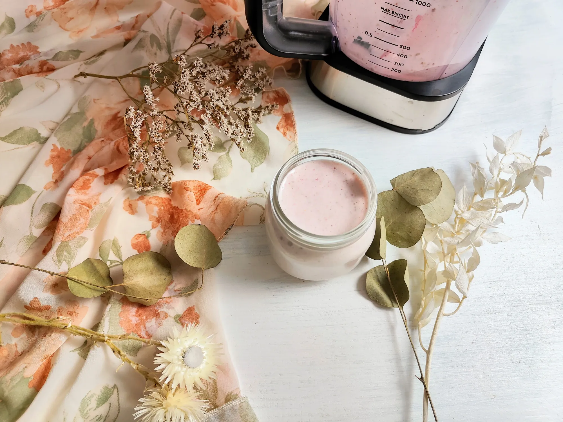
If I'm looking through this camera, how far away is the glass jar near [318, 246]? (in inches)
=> About 17.8 inches from the camera.
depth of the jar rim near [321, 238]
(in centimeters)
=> Approximately 44.4 centimeters.
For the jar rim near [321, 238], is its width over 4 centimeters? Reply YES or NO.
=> YES
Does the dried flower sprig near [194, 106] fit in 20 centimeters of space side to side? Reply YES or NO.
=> YES
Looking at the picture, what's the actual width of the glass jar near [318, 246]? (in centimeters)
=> 8.7 centimeters, roughly.
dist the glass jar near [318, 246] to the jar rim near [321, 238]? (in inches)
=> About 0.4 inches apart.
